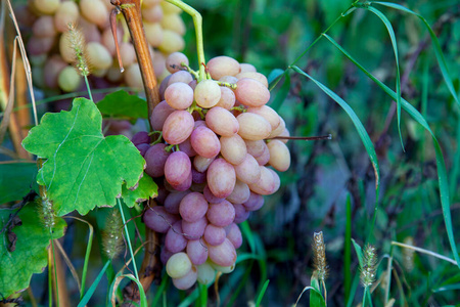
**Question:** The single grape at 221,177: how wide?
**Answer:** 2 centimeters.

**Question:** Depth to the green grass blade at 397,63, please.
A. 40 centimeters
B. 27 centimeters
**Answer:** A. 40 centimeters

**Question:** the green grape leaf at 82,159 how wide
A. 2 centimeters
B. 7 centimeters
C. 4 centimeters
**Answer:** B. 7 centimeters

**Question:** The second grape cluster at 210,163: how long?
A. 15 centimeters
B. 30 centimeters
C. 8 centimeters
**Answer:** A. 15 centimeters

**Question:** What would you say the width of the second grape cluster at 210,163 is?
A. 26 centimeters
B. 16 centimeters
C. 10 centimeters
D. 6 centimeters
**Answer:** C. 10 centimeters

